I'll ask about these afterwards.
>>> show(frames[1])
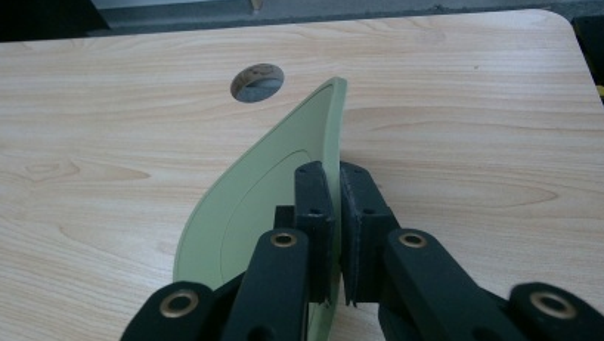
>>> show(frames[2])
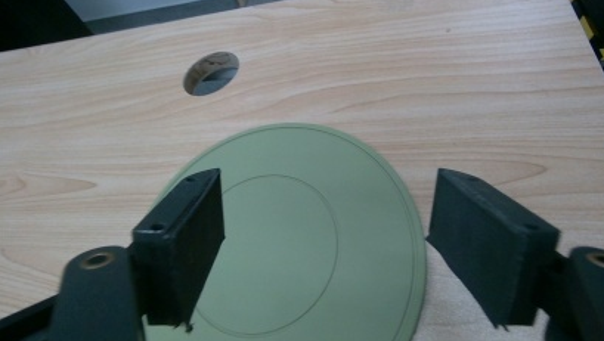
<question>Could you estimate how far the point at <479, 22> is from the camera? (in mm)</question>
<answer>211 millimeters</answer>
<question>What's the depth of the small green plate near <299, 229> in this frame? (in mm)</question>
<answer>164 millimeters</answer>
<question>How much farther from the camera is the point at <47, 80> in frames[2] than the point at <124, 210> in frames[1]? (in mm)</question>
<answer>90 millimeters</answer>
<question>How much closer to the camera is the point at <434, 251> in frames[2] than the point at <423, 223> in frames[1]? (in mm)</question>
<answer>42 millimeters</answer>
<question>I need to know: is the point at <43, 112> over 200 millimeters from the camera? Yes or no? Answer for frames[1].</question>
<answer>yes</answer>
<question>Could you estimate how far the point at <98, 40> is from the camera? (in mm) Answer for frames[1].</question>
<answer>387 millimeters</answer>
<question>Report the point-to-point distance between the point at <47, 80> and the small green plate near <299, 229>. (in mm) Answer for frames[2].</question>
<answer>332 millimeters</answer>
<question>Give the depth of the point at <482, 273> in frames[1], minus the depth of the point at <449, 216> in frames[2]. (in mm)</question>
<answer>79 millimeters</answer>
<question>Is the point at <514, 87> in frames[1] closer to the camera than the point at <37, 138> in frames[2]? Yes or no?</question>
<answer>yes</answer>
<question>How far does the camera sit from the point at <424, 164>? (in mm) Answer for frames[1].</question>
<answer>209 millimeters</answer>
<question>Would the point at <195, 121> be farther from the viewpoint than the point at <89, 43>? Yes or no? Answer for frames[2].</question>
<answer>no</answer>
